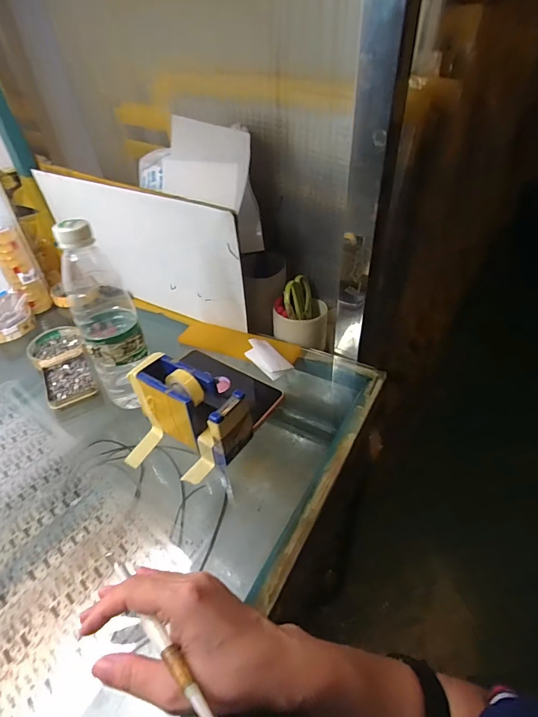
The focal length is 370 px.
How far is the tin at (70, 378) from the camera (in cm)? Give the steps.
Opposite edges: (45, 391), (93, 373)
Physical span ≈ 7.0 cm
Apparent span = √((93 - 45)² + (391 - 373)²) = 51 px
Distance = focal length · physical span / apparent span = 370 · 7.0 / 51 = 50.8 cm
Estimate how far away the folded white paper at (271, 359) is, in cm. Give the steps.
Opposite edges: (248, 340), (284, 373)
Physical span ≈ 6.7 cm
Apparent span = √((284 - 248)² + (373 - 340)²) = 49 px
Distance = focal length · physical span / apparent span = 370 · 6.7 / 49 = 50.6 cm
